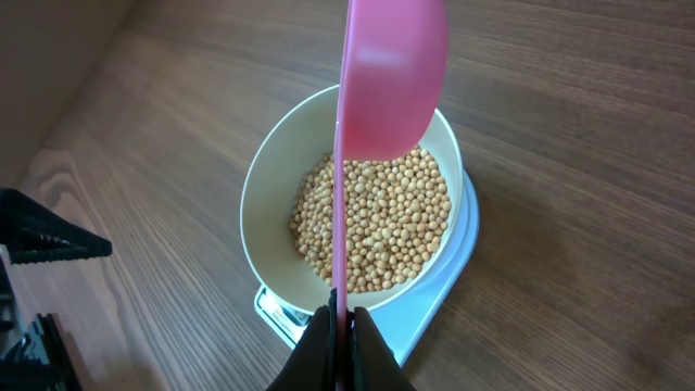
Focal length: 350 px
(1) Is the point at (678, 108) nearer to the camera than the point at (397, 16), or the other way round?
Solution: point at (397, 16)
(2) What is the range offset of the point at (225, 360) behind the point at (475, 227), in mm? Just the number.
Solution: 94
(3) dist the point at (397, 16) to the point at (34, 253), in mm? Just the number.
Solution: 321
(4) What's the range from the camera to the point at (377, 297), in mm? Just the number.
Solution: 242
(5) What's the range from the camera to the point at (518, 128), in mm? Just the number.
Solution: 297
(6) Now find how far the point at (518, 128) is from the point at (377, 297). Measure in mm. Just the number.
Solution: 186
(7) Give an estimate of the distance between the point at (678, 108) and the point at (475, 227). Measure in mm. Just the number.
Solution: 166
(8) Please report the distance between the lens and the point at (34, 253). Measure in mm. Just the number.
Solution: 269
